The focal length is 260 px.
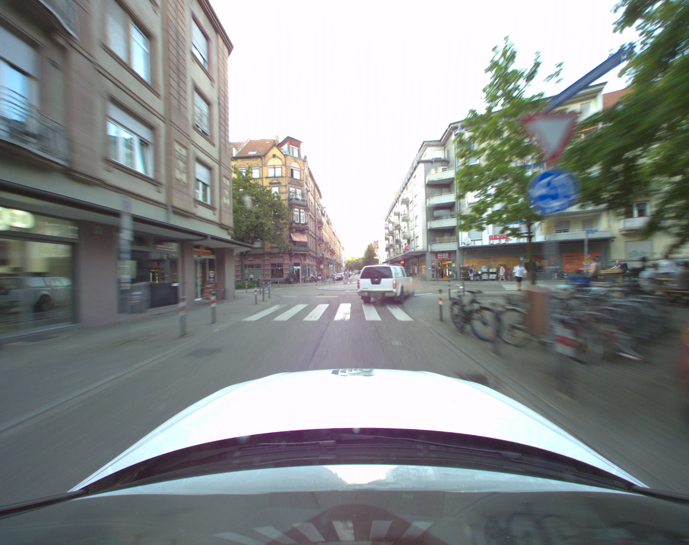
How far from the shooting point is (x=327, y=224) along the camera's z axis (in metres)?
70.3

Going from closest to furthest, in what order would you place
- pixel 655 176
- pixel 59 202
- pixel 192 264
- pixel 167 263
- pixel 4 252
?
pixel 59 202 → pixel 655 176 → pixel 4 252 → pixel 167 263 → pixel 192 264

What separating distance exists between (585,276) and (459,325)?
3.57 metres

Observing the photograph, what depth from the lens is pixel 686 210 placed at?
21.3 feet

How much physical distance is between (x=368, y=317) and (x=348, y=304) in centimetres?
323

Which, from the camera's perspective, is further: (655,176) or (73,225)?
(73,225)

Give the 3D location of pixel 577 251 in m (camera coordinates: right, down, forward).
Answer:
(21.73, -1.81, 24.56)

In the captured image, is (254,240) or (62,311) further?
(254,240)

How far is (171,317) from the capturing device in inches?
346

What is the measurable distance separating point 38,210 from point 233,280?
9.82 m

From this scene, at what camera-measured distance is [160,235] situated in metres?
9.90

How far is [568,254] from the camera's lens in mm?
24852

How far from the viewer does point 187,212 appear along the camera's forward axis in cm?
1144

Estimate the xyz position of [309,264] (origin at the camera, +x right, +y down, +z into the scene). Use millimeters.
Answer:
(-6414, -978, 41218)

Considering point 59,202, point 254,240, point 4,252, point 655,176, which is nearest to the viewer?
point 59,202

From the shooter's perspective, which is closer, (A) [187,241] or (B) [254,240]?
(A) [187,241]

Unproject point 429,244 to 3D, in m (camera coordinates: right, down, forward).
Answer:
(9.87, -3.23, 31.70)

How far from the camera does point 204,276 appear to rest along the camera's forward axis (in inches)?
668

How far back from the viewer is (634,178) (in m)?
6.16

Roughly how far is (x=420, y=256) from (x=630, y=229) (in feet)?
64.5

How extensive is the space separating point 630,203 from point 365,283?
818cm

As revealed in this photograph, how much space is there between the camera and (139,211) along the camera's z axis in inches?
362

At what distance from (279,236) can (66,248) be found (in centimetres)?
2666
